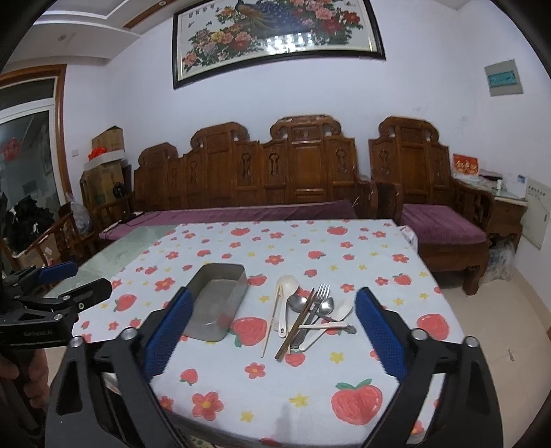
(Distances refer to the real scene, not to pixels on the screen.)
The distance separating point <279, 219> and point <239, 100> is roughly 1.0 metres.
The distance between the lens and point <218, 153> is 1.6 metres.
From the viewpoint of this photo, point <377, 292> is 0.4 metres away.
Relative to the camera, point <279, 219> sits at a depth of 1.3 metres.
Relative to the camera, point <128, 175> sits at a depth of 1.9 metres.
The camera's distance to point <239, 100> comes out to 1.4 metres.
